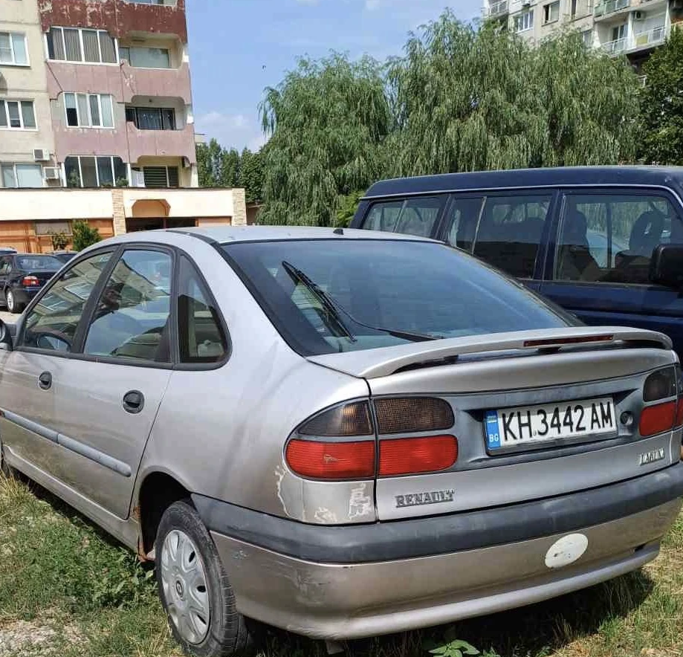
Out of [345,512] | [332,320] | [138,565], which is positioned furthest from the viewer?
[138,565]

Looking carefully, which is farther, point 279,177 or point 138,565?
point 279,177

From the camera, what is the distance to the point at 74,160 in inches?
1597

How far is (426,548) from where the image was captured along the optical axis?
85.1 inches

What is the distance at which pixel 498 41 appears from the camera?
2336cm

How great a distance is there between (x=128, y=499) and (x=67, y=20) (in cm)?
4262

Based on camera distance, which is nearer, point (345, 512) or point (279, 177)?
point (345, 512)

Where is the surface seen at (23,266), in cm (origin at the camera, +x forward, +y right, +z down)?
(1819, -782, -152)

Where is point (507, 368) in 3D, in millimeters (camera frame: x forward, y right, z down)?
(2273, 517, 124)

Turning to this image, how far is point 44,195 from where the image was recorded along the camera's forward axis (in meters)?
37.8

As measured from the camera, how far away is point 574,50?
77.9ft

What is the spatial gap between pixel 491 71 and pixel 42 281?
1465cm

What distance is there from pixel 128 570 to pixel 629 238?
11.9 ft

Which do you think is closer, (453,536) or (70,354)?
(453,536)

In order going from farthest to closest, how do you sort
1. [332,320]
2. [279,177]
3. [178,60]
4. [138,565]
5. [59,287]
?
[178,60]
[279,177]
[59,287]
[138,565]
[332,320]

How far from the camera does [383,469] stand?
215 centimetres

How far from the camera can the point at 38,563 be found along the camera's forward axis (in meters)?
3.59

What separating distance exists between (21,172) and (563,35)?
2914 cm

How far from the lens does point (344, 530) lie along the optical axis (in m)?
2.14

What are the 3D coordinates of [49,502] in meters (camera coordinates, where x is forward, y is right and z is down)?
(4.51, -1.79, 1.06)

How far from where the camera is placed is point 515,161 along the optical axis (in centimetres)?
2217

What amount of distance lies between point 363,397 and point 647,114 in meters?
42.3

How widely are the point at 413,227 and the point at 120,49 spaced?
40.0 meters
